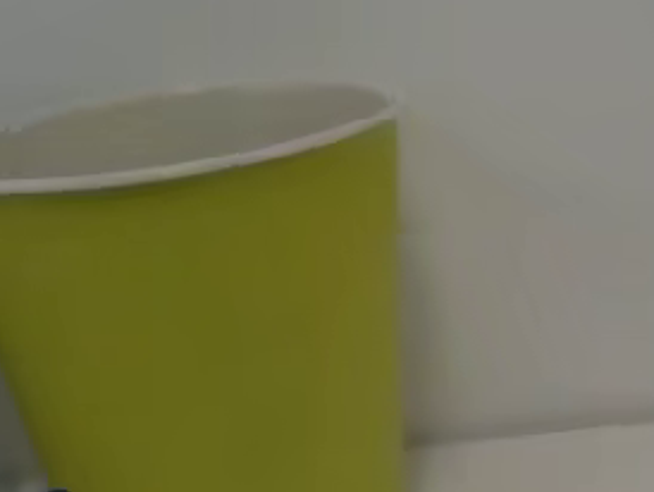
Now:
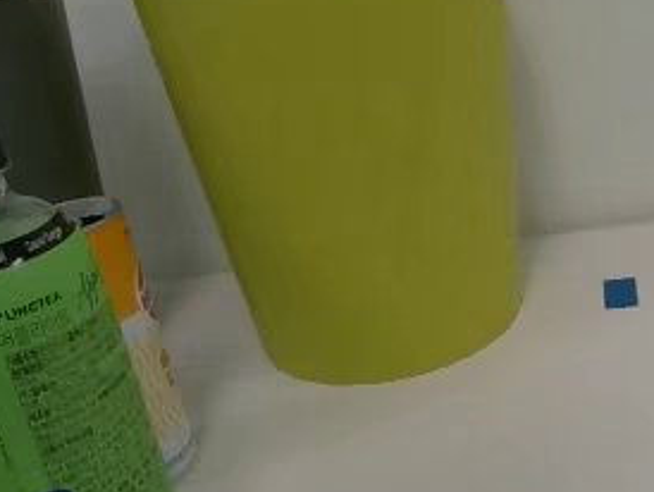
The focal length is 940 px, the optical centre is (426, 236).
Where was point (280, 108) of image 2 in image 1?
[127, 365]
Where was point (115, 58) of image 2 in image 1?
out of view
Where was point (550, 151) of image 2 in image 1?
[441, 355]
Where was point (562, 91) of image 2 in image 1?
[455, 292]
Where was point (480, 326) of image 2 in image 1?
out of view
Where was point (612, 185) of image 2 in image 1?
[508, 391]
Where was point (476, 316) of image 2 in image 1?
out of view
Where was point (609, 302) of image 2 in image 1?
out of view
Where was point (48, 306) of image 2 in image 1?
out of view
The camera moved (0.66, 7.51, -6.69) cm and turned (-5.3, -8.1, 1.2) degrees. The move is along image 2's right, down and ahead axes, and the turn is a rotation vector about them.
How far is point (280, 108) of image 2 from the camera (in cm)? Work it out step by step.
In image 1: (127, 365)
Lens distortion: small
Without the rotation = (127, 365) rotated by (5.3, 8.1, -1.2) degrees = (272, 279)
Parallax in y = 279 - 108 = 171 px
Pixels from centre = 279 - 236 = 43 px
Depth = (focal length * move down - pixels from centre * move ahead) / parallax = (940 * 7.51 - 43 * (-6.69)) / 171 = (7059.4 - (-287.67)) / 171 = 7347.07 / 171 = 43.0 cm
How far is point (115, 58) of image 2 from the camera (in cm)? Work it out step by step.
In image 1: out of view, so can't triangulate
Depth by eye: about 63.2 cm
